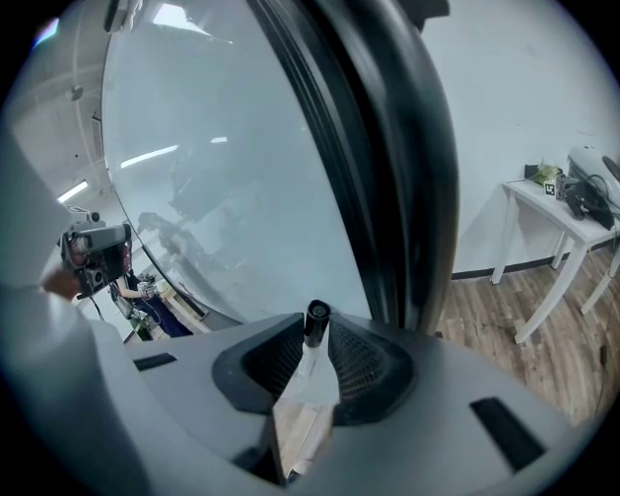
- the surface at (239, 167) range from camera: 7.2 centimeters
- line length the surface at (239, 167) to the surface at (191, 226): 11.6 centimeters
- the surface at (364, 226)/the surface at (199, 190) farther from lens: the surface at (199, 190)
